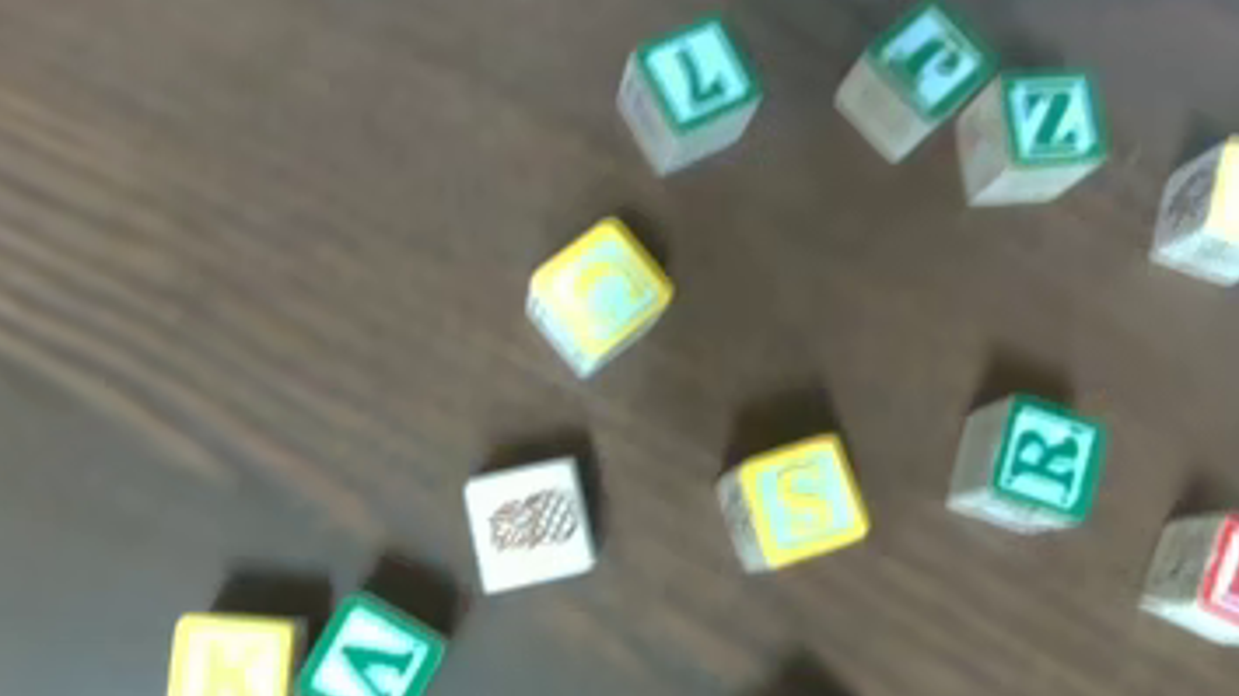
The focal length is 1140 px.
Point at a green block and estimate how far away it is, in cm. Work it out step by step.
Location: (369, 669)
Opposite edges: (323, 638), (421, 694)
Span in the image = √((421 − 323)² + (694 − 638)²) = 113 px
Physical span ≈ 3.0 cm
Distance from the camera = focal length × physical span / span in the image = 1140 × 3.0 / 113 = 30.3 cm
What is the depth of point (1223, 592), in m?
0.322
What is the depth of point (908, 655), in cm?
34.3
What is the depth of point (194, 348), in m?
0.340
